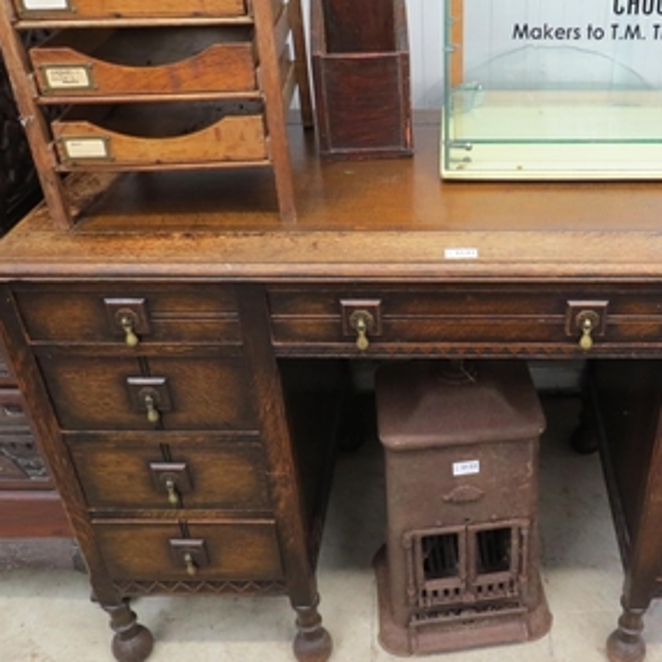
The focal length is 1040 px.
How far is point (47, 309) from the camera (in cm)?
133.3
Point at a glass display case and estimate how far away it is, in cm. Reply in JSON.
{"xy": [660, 79], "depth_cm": 154.6}
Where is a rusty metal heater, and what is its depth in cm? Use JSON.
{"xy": [459, 505], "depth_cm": 157.8}
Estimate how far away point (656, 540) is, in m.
1.540
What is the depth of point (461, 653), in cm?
170.0
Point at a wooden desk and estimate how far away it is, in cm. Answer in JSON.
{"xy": [475, 269], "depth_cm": 128.8}
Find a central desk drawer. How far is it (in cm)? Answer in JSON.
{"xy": [473, 318], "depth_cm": 134.6}
